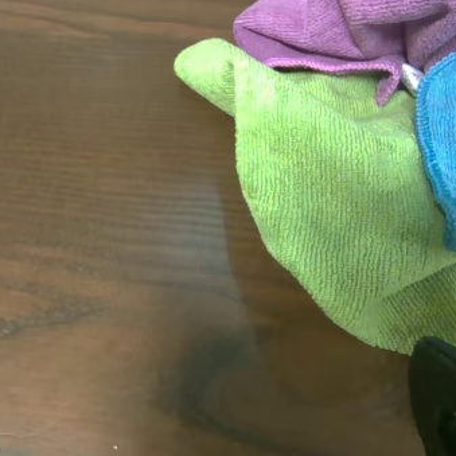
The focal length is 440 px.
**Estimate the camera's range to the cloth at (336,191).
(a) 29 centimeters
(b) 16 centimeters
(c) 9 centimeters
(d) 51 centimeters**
b

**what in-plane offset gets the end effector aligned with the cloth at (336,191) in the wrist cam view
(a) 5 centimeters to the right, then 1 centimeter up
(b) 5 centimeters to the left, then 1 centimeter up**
a

